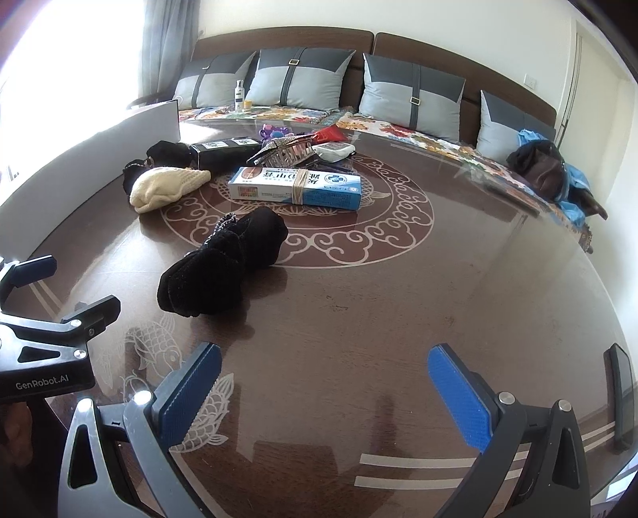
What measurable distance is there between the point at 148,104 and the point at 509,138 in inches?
89.30

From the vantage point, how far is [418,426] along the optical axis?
4.54 inches

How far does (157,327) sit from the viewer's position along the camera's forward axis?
0.139 meters

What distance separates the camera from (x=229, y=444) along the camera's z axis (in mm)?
99

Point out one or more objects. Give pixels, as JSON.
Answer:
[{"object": "phone", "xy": [620, 397]}]

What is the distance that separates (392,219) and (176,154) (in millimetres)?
291

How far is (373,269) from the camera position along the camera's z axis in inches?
7.92

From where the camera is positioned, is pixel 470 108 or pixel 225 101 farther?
pixel 225 101

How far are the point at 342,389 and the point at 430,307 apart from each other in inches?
3.82

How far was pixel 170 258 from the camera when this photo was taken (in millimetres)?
185

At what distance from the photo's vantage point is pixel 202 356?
93 mm

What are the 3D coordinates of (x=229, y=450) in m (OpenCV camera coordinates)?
(-0.049, 0.093, 0.097)

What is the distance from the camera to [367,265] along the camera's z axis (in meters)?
0.204

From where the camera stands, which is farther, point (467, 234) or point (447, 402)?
point (467, 234)

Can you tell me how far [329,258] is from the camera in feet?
0.669

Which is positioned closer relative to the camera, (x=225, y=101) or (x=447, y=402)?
(x=447, y=402)

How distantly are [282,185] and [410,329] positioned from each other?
182mm

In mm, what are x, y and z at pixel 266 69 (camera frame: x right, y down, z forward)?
(-324, -1171, 1023)
